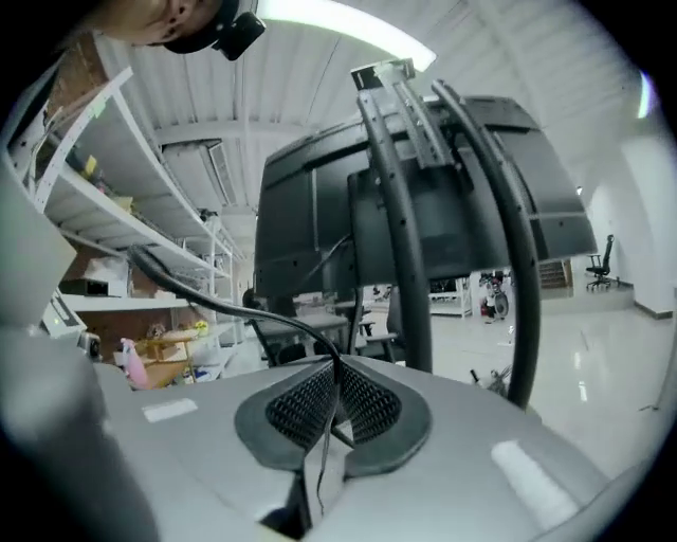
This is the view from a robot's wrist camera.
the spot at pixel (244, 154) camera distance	1659 mm
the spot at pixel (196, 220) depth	1281 mm
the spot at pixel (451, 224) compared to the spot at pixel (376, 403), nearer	the spot at pixel (376, 403)
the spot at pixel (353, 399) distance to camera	84 mm
